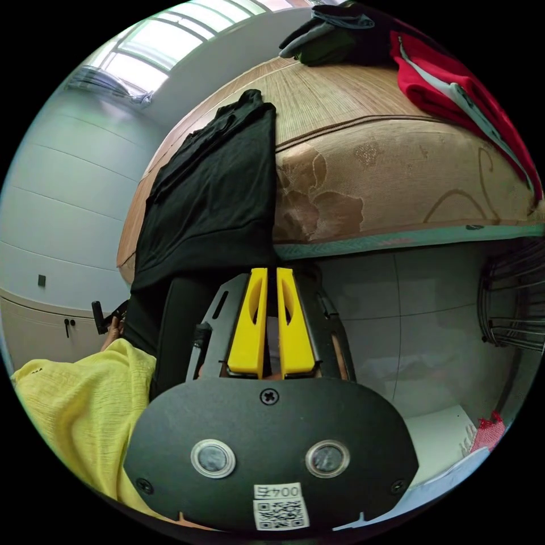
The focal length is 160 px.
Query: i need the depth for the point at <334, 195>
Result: 21.6 centimetres
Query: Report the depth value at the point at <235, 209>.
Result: 26.4 centimetres
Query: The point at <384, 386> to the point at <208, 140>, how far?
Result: 113.6 centimetres
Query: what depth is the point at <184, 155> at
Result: 46.0 centimetres
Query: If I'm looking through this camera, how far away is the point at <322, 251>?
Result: 34.6 centimetres
